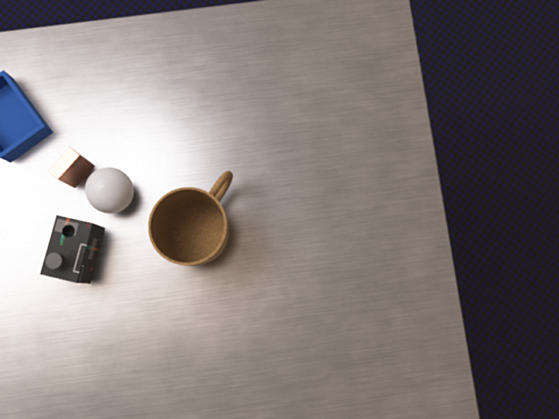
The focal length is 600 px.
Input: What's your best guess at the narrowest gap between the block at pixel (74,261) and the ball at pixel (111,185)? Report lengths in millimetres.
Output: 17mm
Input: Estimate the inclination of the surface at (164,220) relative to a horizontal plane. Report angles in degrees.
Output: 85 degrees
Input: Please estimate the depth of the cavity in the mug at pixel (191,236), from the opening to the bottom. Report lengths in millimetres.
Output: 79mm
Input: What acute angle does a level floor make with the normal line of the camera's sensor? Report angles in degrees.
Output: 82 degrees
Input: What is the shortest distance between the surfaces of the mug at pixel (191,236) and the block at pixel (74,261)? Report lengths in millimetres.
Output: 78mm
